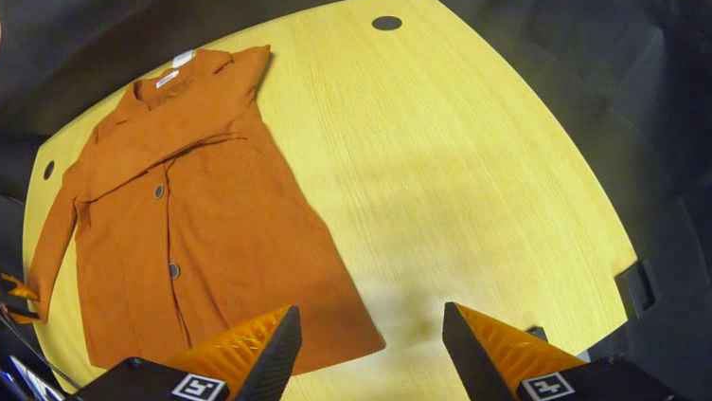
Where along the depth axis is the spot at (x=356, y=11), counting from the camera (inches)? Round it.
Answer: 20 in
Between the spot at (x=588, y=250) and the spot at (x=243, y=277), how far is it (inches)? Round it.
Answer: 16 in
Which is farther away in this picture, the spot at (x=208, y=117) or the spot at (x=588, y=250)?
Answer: the spot at (x=208, y=117)
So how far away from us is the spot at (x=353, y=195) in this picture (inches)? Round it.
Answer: 14 in
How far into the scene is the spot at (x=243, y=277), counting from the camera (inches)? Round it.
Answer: 12 in
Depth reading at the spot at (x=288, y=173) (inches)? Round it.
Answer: 14 in
